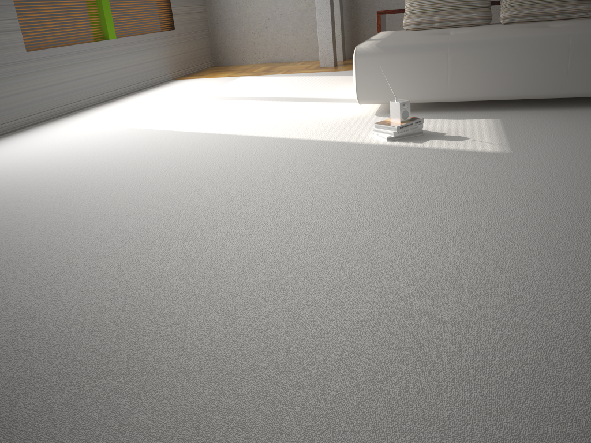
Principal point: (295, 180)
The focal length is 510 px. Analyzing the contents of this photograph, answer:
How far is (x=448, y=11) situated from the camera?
468cm

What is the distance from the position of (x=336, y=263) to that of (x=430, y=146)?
1.47 metres

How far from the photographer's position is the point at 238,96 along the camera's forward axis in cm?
535

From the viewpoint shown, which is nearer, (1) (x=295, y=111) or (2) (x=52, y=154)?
(2) (x=52, y=154)

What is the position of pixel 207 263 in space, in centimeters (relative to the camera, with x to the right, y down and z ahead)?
(-32, 30, 187)

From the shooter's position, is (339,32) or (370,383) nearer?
(370,383)

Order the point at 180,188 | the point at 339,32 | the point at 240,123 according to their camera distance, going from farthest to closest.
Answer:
1. the point at 339,32
2. the point at 240,123
3. the point at 180,188

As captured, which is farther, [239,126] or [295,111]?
[295,111]

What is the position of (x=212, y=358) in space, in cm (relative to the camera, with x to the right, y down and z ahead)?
(-22, 47, 136)

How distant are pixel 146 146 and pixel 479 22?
10.3ft

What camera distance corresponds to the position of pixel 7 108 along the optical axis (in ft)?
15.0

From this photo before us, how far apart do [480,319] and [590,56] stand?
2.71 m

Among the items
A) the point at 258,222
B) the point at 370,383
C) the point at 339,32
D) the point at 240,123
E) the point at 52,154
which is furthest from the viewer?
the point at 339,32

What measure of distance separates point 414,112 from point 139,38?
405 centimetres

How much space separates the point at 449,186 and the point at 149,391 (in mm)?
1626

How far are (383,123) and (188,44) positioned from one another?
16.9ft

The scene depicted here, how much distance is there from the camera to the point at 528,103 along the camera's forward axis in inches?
151

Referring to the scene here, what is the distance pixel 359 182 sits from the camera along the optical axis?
2537 mm

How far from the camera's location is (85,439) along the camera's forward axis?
113 centimetres

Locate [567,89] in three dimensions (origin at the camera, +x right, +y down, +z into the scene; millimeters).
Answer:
(1852, -620, 3472)

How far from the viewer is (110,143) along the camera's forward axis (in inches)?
151

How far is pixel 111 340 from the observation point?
4.84 ft

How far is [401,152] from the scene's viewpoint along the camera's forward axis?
9.67 feet
